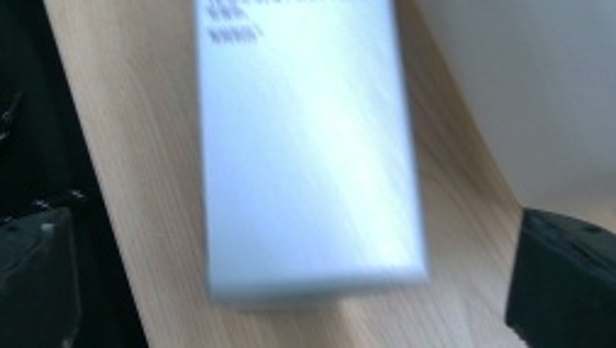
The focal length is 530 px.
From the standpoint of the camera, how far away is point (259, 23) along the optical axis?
112 mm

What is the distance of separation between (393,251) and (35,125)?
7.25 inches

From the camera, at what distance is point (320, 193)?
0.104 meters

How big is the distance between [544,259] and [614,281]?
1.4 cm

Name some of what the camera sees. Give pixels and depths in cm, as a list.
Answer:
- carton (303,120): 10.8 cm

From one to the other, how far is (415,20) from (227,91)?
11.3 cm

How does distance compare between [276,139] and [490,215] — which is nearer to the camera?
[276,139]

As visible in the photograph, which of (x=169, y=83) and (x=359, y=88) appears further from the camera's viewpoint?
(x=169, y=83)

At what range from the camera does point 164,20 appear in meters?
0.192

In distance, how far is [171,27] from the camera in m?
0.191

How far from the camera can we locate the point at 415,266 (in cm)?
10.3

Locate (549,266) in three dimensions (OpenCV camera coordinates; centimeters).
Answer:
(3.8, 1.5, 8.9)

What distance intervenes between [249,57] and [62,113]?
0.151 metres

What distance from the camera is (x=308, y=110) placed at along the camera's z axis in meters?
0.108

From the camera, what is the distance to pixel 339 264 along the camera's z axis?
0.333 feet

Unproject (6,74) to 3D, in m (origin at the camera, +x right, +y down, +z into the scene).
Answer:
(-0.135, -0.045, 0.225)

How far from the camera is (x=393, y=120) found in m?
0.109

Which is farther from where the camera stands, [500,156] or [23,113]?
[23,113]
